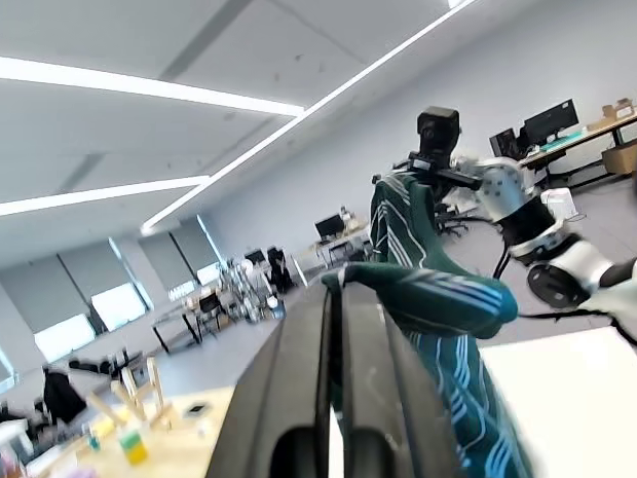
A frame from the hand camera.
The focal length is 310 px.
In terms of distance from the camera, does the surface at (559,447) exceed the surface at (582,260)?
yes
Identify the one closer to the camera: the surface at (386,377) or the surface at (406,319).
the surface at (386,377)
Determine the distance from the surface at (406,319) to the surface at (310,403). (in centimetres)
6.0 cm
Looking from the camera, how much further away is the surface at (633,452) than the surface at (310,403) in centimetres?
32.1 cm
